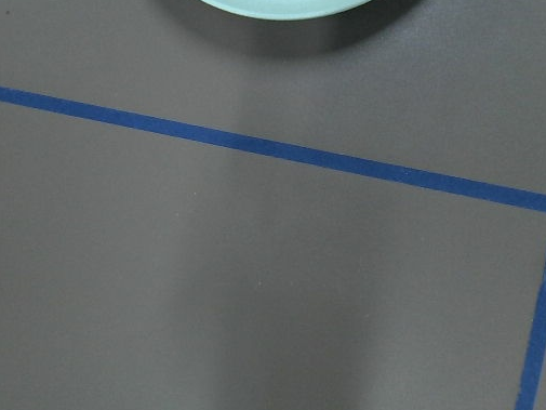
Point (398, 118) sits 30.7 centimeters from the camera.
Point (214, 192) and point (398, 118) sit about 12.6 centimeters from each other.
From where the picture was taken, point (194, 32) is about 32.7 centimeters away.
The depth of point (365, 291) is 31.1 centimeters.
The camera is separated from point (214, 192) by 32.5 centimeters.
The segment joining point (194, 32) and point (280, 328) has a length of 20.1 centimeters.
From the viewpoint of this photo, point (504, 141) is 29.8 centimeters away.
